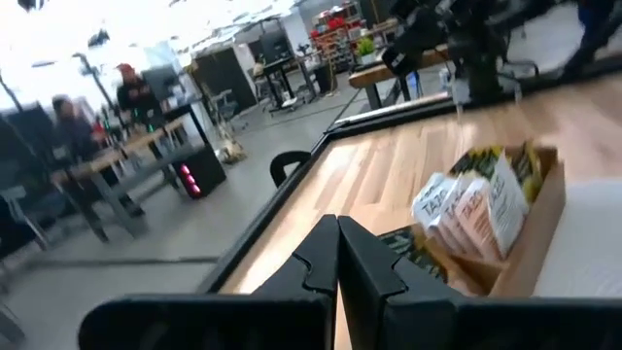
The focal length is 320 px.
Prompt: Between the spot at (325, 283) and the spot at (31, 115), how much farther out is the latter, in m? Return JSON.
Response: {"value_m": 3.24}

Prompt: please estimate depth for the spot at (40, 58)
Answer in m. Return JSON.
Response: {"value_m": 3.80}

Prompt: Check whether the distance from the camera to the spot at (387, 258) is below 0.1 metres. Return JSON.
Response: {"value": true}

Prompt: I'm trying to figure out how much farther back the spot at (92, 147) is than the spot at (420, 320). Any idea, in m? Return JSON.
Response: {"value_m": 3.49}

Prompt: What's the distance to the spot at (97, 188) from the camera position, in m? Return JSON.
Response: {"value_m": 3.37}

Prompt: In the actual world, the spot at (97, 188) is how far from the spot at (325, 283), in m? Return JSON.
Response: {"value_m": 4.05}

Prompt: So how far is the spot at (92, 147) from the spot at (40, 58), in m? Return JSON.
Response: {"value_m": 1.41}

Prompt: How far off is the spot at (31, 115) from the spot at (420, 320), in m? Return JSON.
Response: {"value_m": 4.48}

